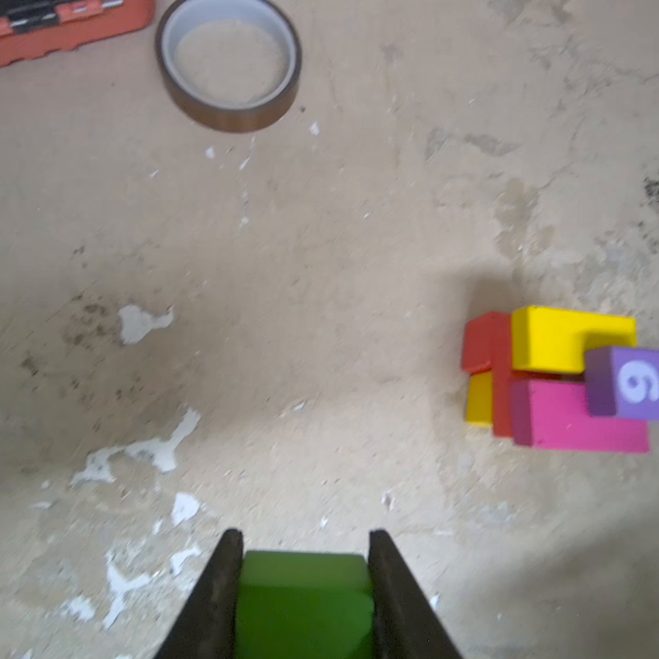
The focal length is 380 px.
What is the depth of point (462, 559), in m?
0.216
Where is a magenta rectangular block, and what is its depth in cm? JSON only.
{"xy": [551, 420], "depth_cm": 17.5}
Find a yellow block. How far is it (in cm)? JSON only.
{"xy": [555, 335], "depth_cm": 18.3}
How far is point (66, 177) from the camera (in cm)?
22.9
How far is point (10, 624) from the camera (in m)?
0.184
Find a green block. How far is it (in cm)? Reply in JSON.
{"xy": [304, 608], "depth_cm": 7.2}
